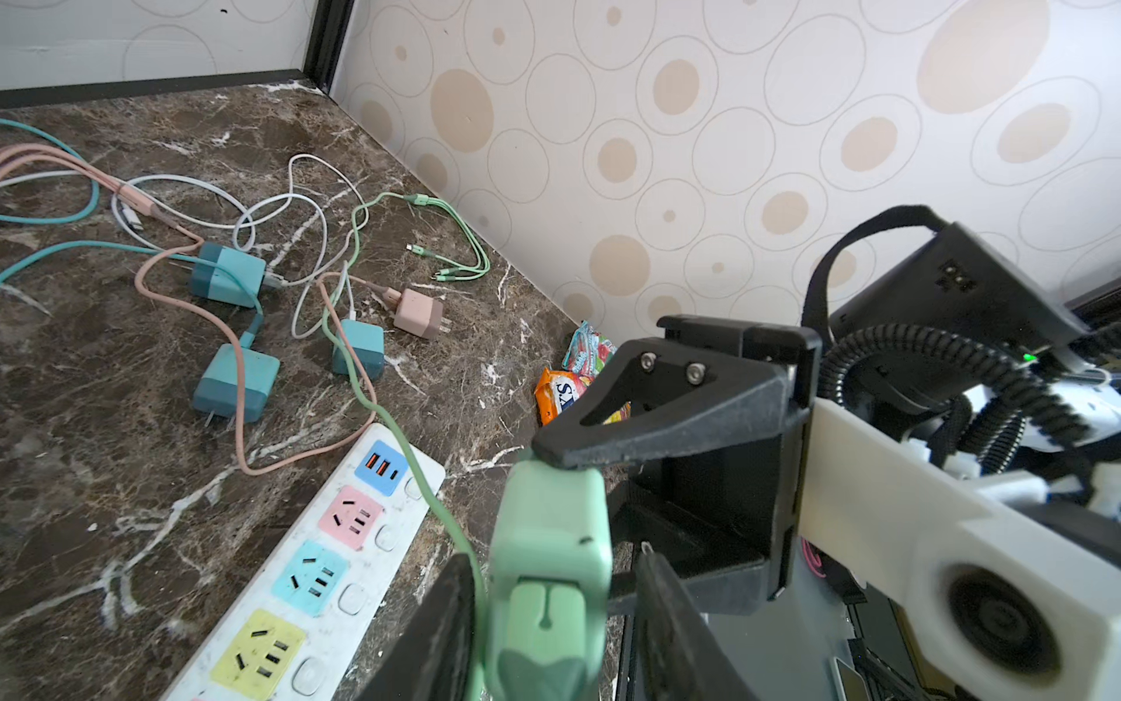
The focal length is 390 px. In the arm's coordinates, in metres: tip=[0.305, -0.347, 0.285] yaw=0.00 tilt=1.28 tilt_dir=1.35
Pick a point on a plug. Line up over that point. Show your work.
Plug: pixel (549, 547)
Going straight down, the gripper lands at: (322, 679)
Gap right in the image ≈ -0.011 m (measured parallel to the ground, though from here the point appears right of the landing spot)
Gap up in the image ≈ 0.001 m
Image right, in the arm's axes = (cos(yaw), sin(yaw)) = (cos(0.00), sin(0.00)) = (1.000, 0.000)
Image up, in the arm's axes = (-sin(yaw), cos(yaw)) = (0.000, 1.000)
Move = gap right × image right + gap up × image up = -0.011 × (1.000, 0.000) + 0.001 × (0.000, 1.000) = (-0.011, 0.001) m
New position = tip + move = (0.305, -0.347) + (-0.011, 0.001) = (0.294, -0.346) m
Length of the move = √((-0.011)² + 0.001²) = 0.011 m
Lined up to begin with (within 0.02 m)? 0.011 < 0.02, so yes
